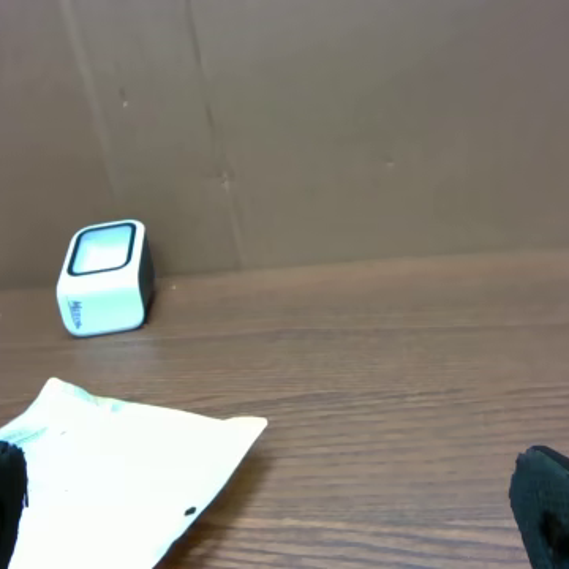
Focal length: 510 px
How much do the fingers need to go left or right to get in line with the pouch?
109 millimeters left
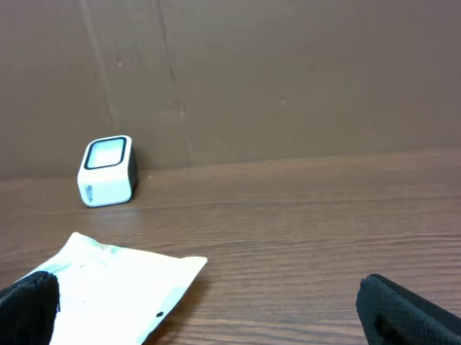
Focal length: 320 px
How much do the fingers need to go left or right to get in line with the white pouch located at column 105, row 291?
110 millimeters left
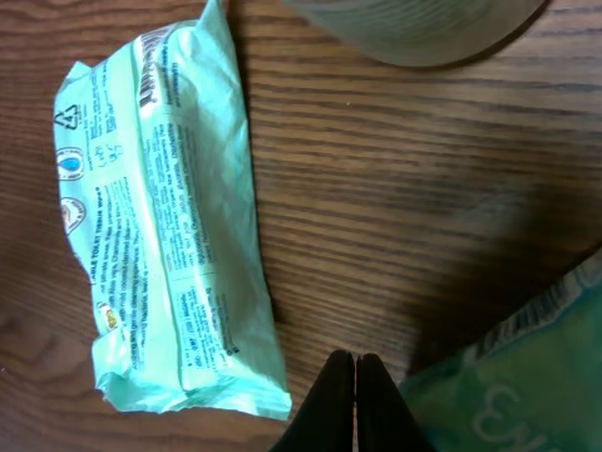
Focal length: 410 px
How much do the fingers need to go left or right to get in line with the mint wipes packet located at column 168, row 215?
54 millimeters left
